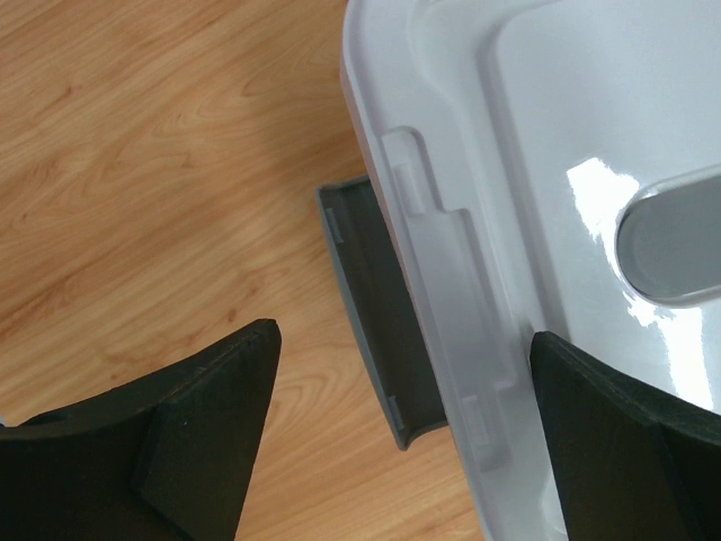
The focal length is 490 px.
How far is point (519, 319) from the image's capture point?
0.141 metres

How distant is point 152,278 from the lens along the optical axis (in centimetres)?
32.6

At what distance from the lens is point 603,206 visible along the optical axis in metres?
0.138

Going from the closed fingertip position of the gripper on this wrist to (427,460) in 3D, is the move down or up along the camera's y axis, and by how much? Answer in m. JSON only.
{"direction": "down", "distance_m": 0.104}

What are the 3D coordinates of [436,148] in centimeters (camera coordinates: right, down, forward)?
(2.1, -3.4, 13.3)

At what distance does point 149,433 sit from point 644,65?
0.154m

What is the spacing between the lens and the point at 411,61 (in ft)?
0.433

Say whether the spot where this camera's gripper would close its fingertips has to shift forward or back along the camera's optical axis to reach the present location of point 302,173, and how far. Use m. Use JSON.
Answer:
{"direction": "forward", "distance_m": 0.159}

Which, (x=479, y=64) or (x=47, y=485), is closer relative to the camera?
(x=47, y=485)

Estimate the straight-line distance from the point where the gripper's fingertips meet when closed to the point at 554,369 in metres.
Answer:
0.047

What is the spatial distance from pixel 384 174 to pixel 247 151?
0.648 ft

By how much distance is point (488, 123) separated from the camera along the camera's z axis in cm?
13.7

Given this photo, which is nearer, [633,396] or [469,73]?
[633,396]

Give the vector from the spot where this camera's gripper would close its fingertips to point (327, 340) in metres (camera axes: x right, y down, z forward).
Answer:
(-0.034, 0.025, 0.167)

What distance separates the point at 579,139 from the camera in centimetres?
13.6

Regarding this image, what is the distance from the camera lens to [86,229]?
329 mm

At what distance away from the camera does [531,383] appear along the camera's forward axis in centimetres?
14.1

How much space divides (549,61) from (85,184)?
298mm

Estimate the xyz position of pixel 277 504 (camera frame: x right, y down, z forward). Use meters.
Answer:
(-0.055, 0.157, 0.330)

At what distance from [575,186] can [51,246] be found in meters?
0.327

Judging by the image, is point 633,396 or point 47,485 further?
point 633,396

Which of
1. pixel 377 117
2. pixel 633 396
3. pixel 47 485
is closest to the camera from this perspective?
pixel 47 485

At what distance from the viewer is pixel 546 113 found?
0.136 meters

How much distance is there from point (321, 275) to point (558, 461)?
0.701ft

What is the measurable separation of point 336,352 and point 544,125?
0.701 feet

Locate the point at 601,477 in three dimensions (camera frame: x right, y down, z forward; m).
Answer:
(0.046, 0.040, 0.089)

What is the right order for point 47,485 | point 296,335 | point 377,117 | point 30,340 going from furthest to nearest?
point 30,340
point 296,335
point 377,117
point 47,485
